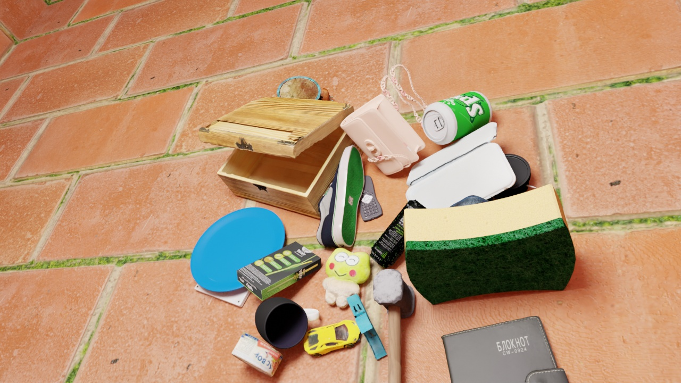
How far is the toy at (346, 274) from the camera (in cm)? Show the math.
Edge pixels: (342, 247), (342, 308)
Real size ~ 11.6 cm
Size in the image = 308 - 247 = 61 px
Focal length ~ 490 px
Depth = focal length * real size / size in the image = 490 * 11.6 / 61 = 93.2 cm
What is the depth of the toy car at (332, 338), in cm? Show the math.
Edge pixels: (303, 346), (359, 330)
Real size ~ 10.5 cm
Size in the image = sqrt((359 - 303)**2 + (346 - 330)**2) = 58 px
Depth = focal length * real size / size in the image = 490 * 10.5 / 58 = 88.7 cm
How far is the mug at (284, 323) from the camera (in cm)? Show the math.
Edge pixels: (255, 322), (308, 322)
Real size ~ 9.9 cm
Size in the image = 308 - 255 = 53 px
Depth = focal length * real size / size in the image = 490 * 9.9 / 53 = 91.5 cm
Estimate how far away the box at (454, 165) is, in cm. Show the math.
Edge pixels: (407, 199), (502, 149)
Real size ~ 20.8 cm
Size in the image = sqrt((502 - 407)**2 + (199 - 149)**2) = 107 px
Depth = focal length * real size / size in the image = 490 * 20.8 / 107 = 95.3 cm
